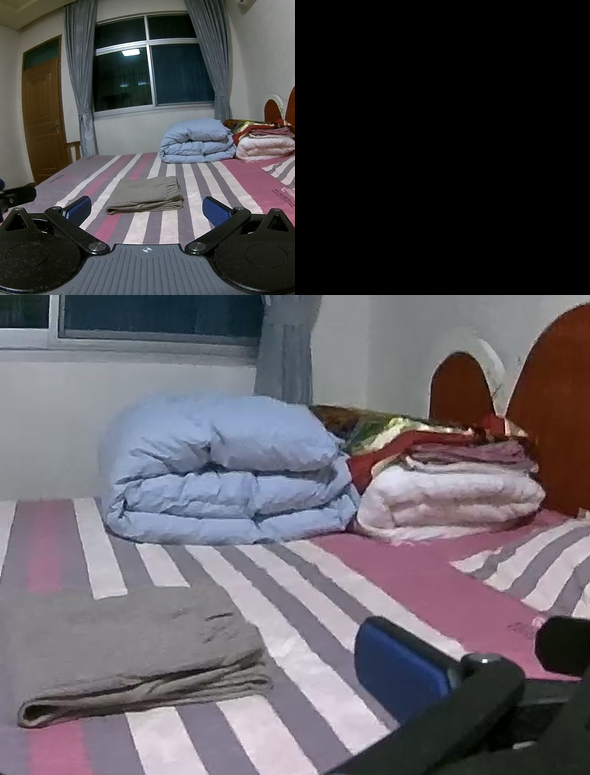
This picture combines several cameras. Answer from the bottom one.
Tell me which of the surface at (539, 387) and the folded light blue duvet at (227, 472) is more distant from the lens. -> the surface at (539, 387)
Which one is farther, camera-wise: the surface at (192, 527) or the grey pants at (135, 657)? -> the surface at (192, 527)
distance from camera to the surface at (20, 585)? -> about 86 centimetres
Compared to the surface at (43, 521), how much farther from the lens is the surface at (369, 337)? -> about 104 centimetres
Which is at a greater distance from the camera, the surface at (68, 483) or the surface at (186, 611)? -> the surface at (68, 483)
